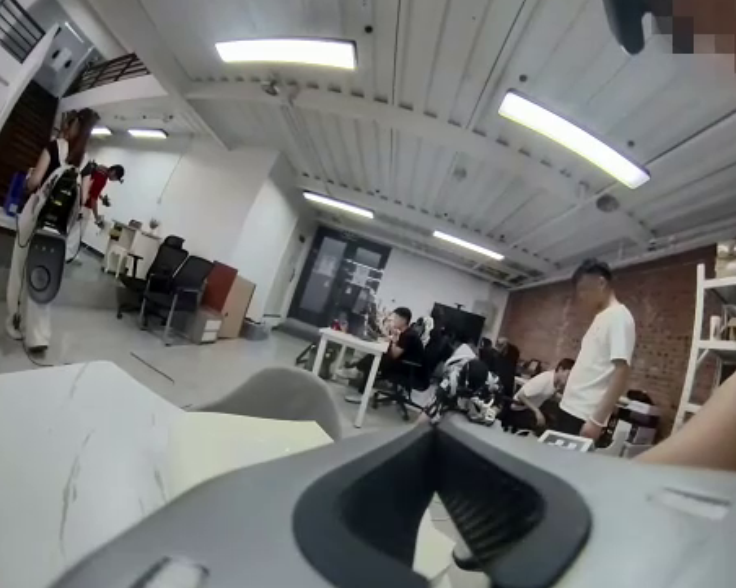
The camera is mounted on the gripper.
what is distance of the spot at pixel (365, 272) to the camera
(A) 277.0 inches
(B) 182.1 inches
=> B
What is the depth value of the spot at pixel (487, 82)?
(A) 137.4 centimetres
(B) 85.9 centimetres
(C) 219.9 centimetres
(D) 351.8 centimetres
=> A
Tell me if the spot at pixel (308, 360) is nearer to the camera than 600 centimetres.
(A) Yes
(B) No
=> A
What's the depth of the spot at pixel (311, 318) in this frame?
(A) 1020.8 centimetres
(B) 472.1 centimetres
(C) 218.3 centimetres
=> B
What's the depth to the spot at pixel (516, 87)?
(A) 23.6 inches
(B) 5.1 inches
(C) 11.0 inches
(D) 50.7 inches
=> D
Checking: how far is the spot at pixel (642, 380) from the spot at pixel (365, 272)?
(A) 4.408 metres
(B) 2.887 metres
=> A
